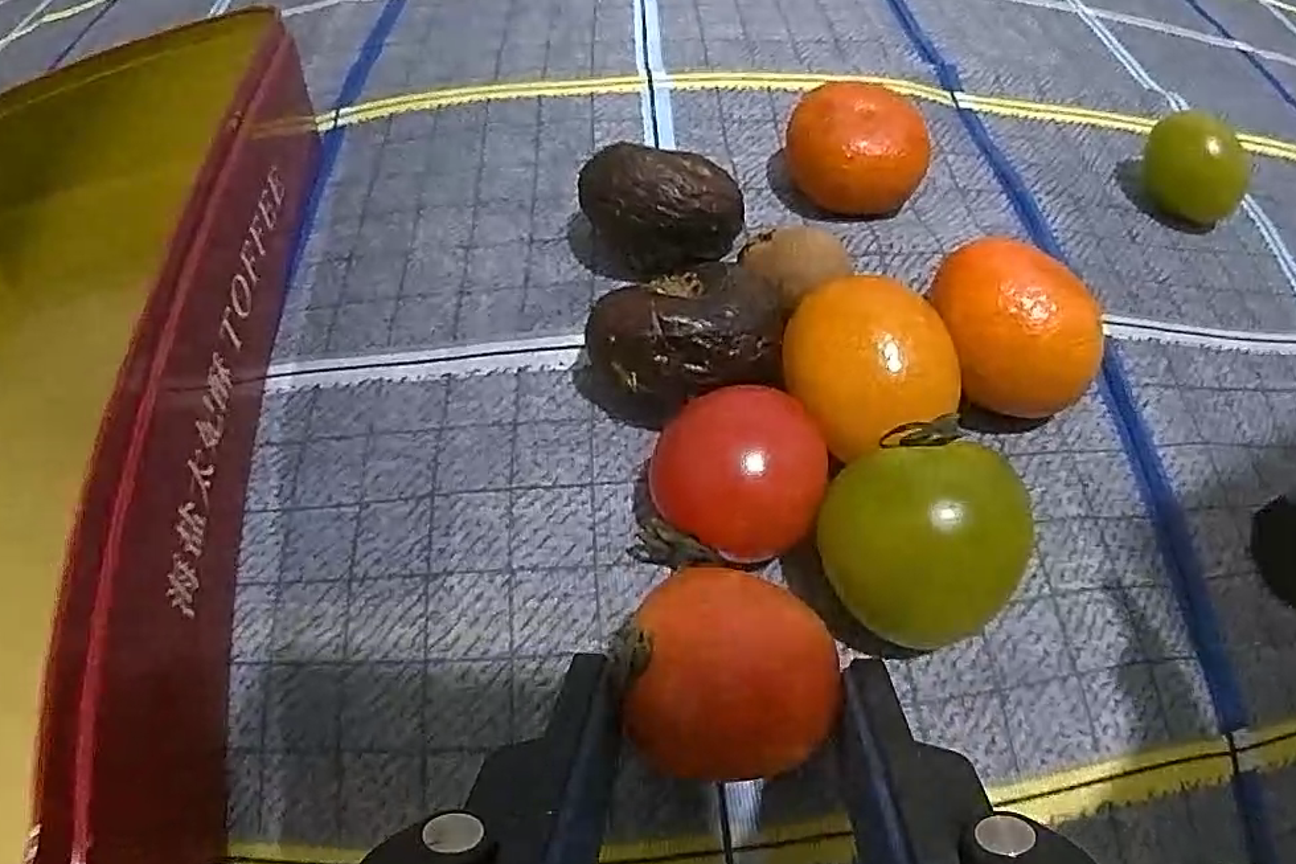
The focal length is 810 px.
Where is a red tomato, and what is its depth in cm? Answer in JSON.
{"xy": [738, 470], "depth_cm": 13.4}
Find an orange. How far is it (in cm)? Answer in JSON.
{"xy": [1025, 320], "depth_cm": 15.2}
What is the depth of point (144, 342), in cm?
11.2
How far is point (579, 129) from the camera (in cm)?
22.4
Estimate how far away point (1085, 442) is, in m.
0.17
